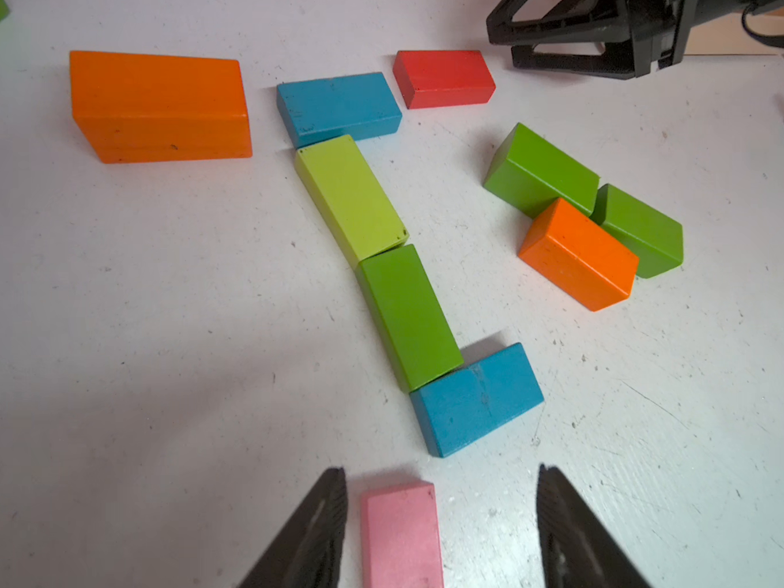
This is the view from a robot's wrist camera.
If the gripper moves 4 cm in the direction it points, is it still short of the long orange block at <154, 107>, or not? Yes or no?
yes

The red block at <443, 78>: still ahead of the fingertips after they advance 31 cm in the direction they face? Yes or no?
no

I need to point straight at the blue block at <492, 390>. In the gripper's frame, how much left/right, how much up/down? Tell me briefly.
The gripper should go 2.5 cm right and 4.1 cm down.

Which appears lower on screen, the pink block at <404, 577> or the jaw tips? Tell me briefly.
The pink block at <404, 577> is lower in the image.

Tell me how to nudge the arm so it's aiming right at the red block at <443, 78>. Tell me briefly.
Shift it 0.3 cm right and 7.9 cm up.

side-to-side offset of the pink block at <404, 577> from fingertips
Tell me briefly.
My estimate is 1.3 cm left.

